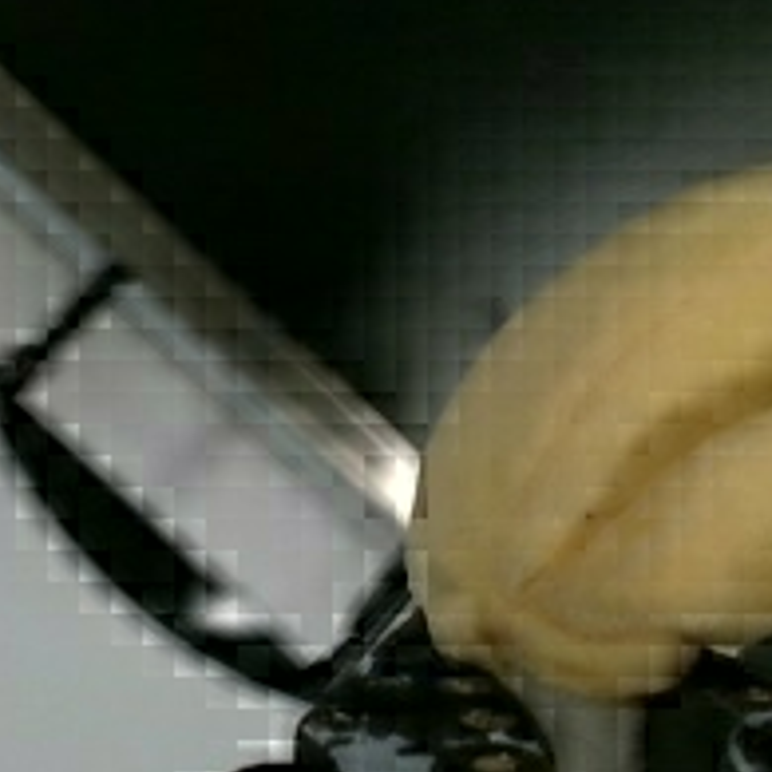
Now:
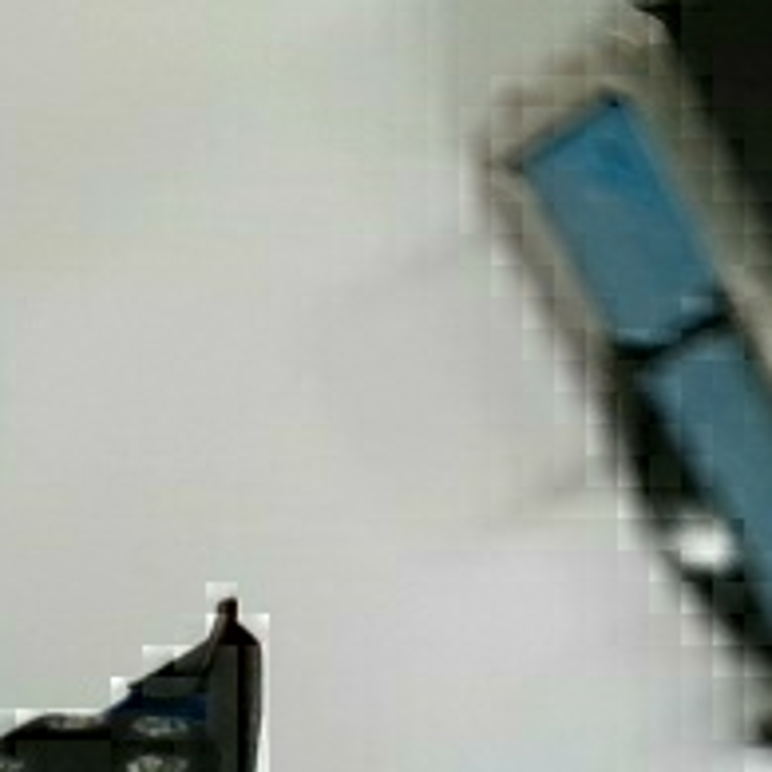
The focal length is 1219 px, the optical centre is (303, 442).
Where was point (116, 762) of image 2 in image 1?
on the gripper
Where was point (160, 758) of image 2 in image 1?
on the gripper
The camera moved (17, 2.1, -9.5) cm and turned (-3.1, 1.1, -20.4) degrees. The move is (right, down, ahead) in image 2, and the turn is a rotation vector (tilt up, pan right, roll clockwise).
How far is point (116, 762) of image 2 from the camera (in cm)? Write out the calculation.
In image 1: it moves with the camera, so can't triangulate
Depth by eye ≈ 12.1 cm
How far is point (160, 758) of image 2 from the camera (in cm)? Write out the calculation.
In image 1: it moves with the camera, so can't triangulate
Depth by eye ≈ 12.0 cm
